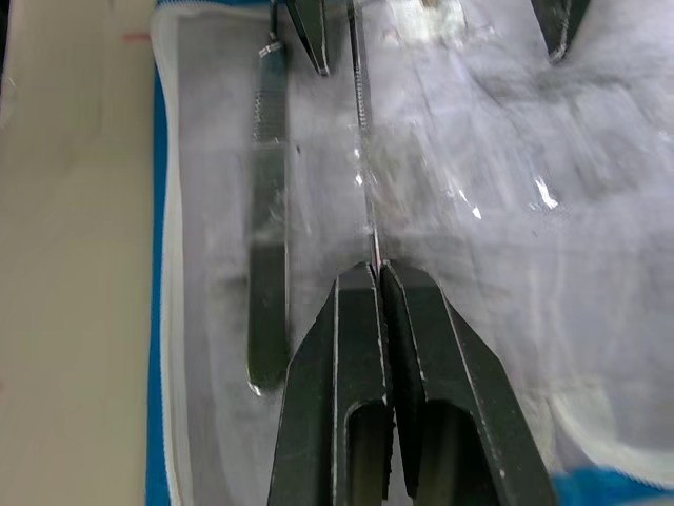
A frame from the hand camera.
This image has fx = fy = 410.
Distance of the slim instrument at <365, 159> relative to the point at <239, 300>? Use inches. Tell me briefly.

Close to 2.0 inches.

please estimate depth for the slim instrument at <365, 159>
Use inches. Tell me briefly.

It's roughly 4.5 inches from the lens.

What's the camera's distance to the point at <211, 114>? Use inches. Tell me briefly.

Depth: 4.6 inches.

